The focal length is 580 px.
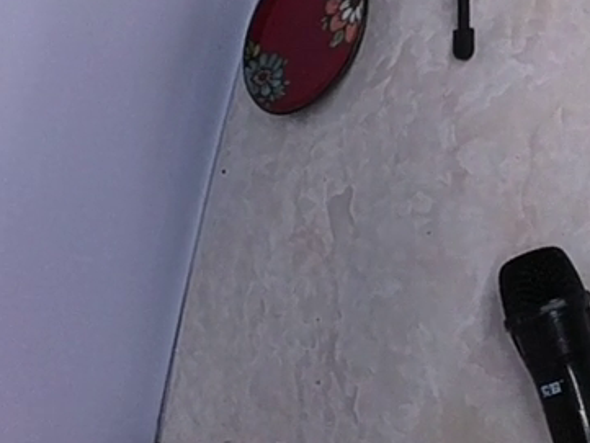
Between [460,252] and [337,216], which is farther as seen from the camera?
[337,216]

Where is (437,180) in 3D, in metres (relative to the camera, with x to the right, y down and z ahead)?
(0.096, -0.027, 0.382)

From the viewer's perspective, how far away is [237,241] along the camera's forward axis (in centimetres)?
54.7

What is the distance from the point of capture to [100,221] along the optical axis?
1.847 feet

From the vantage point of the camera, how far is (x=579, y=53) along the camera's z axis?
1.015ft

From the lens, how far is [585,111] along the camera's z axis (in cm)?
30.3

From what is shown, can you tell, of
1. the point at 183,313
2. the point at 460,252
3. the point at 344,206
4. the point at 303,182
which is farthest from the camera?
the point at 183,313

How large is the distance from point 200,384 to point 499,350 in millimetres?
336

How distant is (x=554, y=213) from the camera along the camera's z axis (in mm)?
314

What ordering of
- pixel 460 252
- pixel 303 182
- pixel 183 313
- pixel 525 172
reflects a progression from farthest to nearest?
pixel 183 313 > pixel 303 182 > pixel 460 252 > pixel 525 172

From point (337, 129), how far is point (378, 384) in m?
0.202

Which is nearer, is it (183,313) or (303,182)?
(303,182)

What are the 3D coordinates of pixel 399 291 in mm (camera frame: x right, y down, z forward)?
(72, 49, 394)

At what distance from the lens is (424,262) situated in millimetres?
382

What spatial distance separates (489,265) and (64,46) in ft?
1.372

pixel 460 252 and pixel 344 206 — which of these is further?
pixel 344 206

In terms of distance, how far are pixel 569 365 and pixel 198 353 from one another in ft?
1.306

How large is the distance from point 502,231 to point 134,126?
1.242 ft

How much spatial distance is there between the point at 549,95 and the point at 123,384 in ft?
1.735

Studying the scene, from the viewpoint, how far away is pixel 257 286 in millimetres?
516

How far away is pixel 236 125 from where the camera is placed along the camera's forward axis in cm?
57.5

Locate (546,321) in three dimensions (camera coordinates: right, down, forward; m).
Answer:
(0.124, 0.051, 0.266)

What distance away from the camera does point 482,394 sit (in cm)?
33.4
